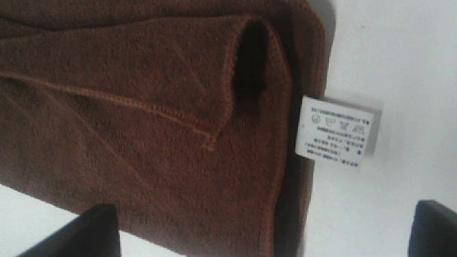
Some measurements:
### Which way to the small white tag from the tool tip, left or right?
Right

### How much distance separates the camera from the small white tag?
~0.17m

